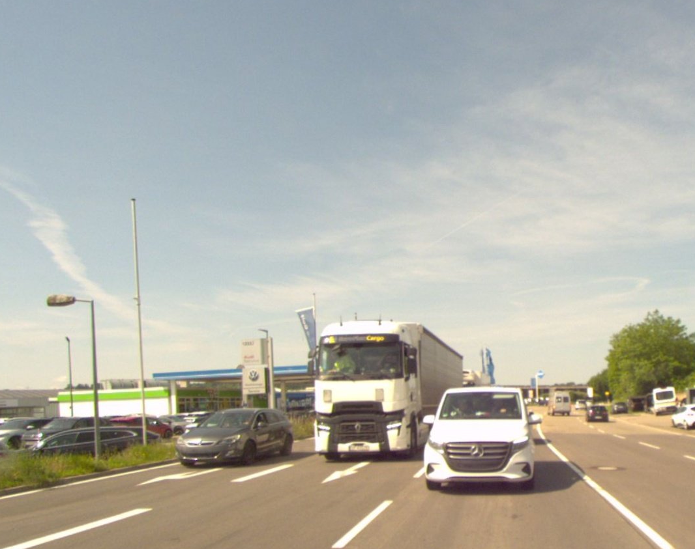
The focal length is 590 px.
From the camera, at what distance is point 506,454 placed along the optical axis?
956 cm

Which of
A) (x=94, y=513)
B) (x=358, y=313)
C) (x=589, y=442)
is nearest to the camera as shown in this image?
(x=94, y=513)

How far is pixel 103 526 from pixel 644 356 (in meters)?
68.9

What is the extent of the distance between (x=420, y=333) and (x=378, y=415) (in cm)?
369

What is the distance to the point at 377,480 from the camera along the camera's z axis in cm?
1242

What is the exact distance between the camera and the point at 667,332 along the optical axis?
6502 cm

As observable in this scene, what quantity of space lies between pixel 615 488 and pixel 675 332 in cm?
6605

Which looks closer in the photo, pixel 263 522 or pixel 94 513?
pixel 263 522

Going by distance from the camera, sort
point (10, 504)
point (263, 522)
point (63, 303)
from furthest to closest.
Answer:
point (63, 303) > point (10, 504) > point (263, 522)

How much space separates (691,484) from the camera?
9487mm

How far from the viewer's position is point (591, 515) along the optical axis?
23.6ft

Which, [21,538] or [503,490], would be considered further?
[503,490]

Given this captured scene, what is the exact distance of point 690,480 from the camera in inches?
394

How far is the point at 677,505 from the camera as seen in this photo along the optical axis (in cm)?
755

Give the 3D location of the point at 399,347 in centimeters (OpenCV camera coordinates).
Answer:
(147, 190, 1586)

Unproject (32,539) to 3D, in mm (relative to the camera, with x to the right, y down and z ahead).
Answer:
(-4017, 3521, 8488)

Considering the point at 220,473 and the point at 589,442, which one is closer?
the point at 220,473

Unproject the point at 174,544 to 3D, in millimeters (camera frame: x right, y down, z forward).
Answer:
(-2079, 3334, 7536)

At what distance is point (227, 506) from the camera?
10122 millimetres

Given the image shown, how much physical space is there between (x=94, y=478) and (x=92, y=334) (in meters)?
3.53

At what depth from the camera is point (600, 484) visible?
1003 cm

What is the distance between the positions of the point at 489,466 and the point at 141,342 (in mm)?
13378

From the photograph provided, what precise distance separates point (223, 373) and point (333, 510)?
54.8 meters
